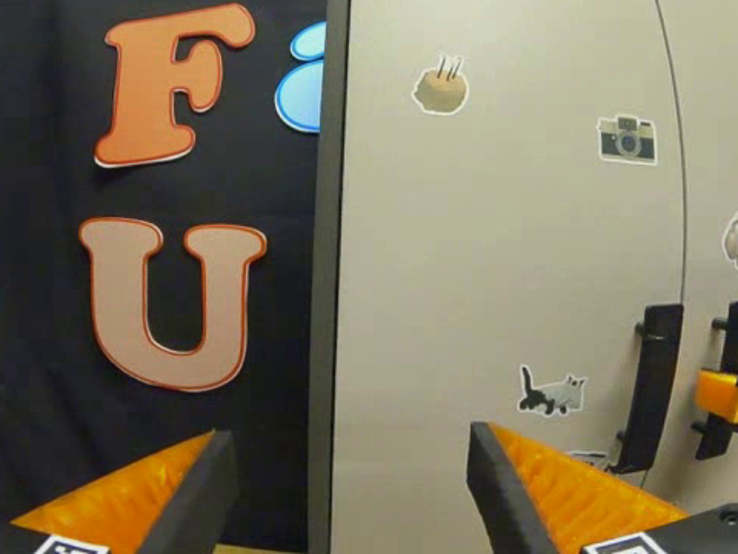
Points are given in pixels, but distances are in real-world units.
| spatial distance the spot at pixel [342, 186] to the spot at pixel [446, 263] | 9.2 centimetres. |
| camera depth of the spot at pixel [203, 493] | 11.8 centimetres. |
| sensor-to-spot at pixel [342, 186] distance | 32.7 centimetres. |
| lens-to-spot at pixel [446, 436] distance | 33.6 centimetres. |
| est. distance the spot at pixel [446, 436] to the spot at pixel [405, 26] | 33.9 centimetres. |
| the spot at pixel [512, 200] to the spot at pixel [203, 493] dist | 27.9 centimetres. |
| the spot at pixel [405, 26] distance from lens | 31.7 centimetres. |
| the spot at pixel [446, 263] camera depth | 32.7 centimetres. |
